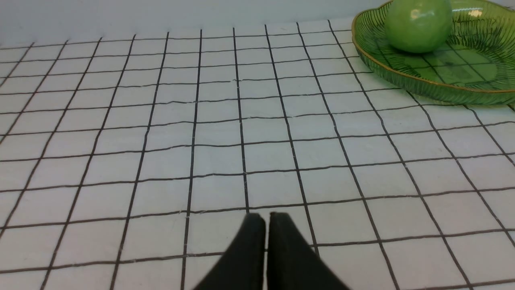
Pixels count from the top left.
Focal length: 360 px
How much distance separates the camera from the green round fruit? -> around 426 mm
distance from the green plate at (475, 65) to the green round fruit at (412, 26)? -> around 89 mm
